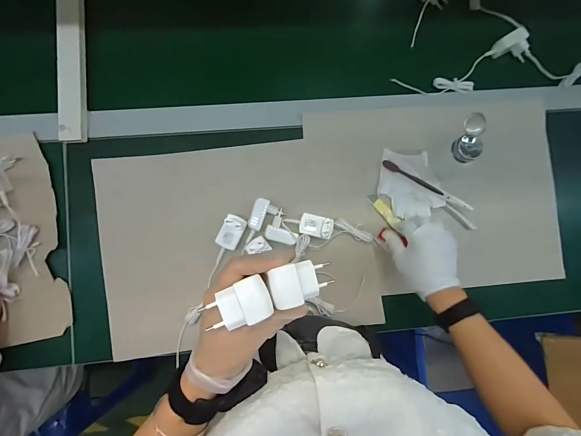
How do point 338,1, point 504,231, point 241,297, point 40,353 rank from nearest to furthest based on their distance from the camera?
point 241,297, point 40,353, point 338,1, point 504,231

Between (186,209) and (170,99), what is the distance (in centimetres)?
22.2

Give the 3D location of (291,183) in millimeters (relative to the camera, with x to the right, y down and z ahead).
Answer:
(3, -78, 689)

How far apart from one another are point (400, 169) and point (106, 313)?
23.32 inches

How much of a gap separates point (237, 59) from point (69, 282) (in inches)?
21.14

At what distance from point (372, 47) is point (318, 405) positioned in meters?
0.63

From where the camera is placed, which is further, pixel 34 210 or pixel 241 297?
pixel 34 210

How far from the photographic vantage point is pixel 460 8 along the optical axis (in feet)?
2.05

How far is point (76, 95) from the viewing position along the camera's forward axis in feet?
1.80

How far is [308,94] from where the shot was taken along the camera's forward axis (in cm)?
65.6

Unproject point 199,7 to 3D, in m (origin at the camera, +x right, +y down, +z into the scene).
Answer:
(-0.178, -0.410, 0.591)

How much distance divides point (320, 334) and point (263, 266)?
7.92 inches

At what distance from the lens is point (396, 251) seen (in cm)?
50.1

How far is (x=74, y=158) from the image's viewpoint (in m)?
0.55

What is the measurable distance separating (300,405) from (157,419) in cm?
16.3

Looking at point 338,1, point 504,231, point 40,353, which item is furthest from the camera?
point 504,231

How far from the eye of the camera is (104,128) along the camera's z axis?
0.56m

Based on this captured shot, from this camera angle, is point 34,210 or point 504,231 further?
point 504,231

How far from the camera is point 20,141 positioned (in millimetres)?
544

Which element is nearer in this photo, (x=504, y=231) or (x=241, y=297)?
(x=241, y=297)

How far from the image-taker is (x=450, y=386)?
2.154 ft

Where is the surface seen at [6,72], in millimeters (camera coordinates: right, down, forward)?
(-957, -492, 1022)

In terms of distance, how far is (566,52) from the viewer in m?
0.70
